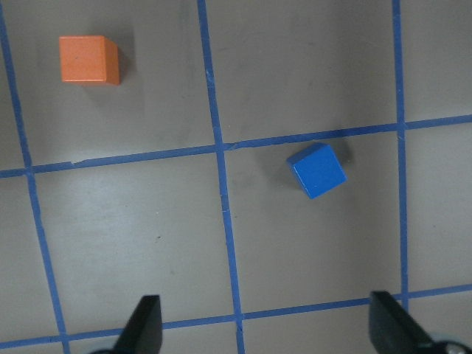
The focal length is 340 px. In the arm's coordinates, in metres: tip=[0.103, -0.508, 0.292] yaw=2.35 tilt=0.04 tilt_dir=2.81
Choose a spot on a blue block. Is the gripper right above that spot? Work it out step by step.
Blue block: pixel (315, 166)
Where the gripper would land: (239, 199)
Offset right in the picture ~ 0.087 m
Offset up in the picture ~ 0.046 m
Picture right, in the arm's axes = (cos(yaw), sin(yaw)) = (cos(2.35), sin(2.35)) = (-0.703, 0.711)
Picture up, in the arm's axes = (-sin(yaw), cos(yaw)) = (-0.711, -0.703)
Move = offset right * picture right + offset up * picture up = 0.087 * (-0.703, 0.711) + 0.046 * (-0.711, -0.703) = (-0.094, 0.030) m
Target = tip + move = (0.103, -0.508) + (-0.094, 0.030) = (0.009, -0.478) m
Length of the move = sqrt((-0.094)**2 + 0.030**2) = 0.099 m
Lined up (within 0.02 m)? 0.099 >= 0.02, so no
